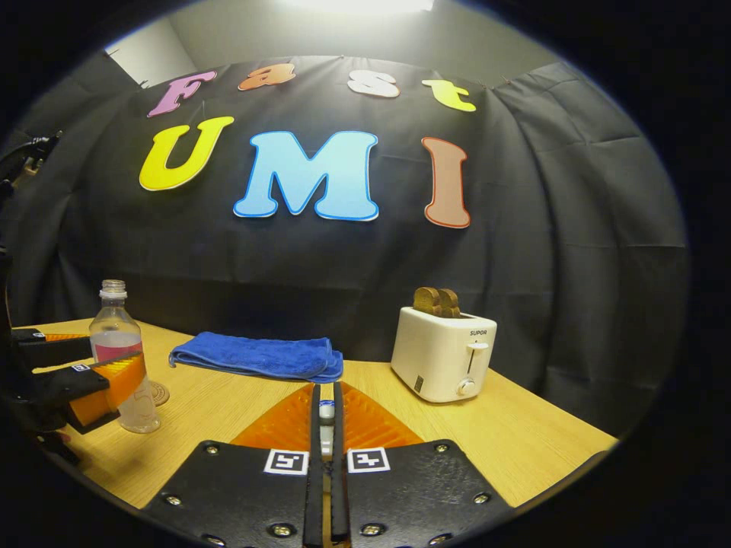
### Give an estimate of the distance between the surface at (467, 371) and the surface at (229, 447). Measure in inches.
14.9 inches.

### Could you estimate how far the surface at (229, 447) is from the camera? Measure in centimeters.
5.5 centimeters.

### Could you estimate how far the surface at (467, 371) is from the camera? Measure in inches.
13.6 inches.

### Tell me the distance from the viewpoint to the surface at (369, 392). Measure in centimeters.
39.7 centimeters.

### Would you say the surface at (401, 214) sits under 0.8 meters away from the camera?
Yep.

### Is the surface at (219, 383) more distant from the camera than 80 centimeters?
Nope.

